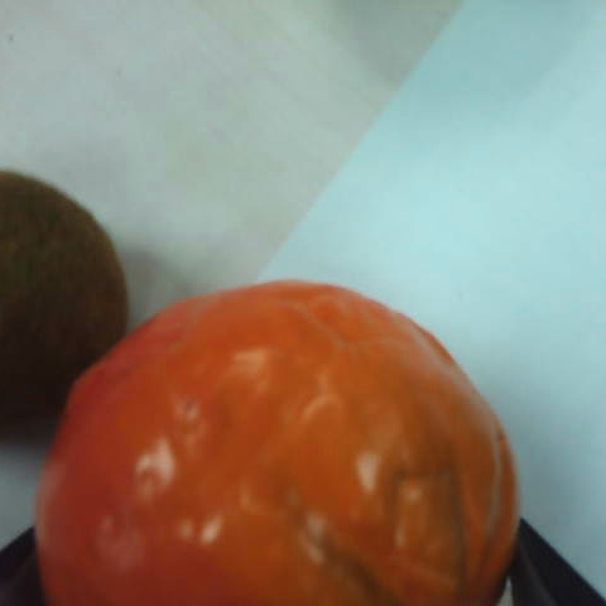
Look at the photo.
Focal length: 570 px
gripper pushed 2 centimeters where it points... still short of the kiwi?
a: No b: Yes

b: Yes

How far should you strafe to line up with the kiwi?
a: left by 5 centimeters b: right by 5 centimeters

a: left by 5 centimeters

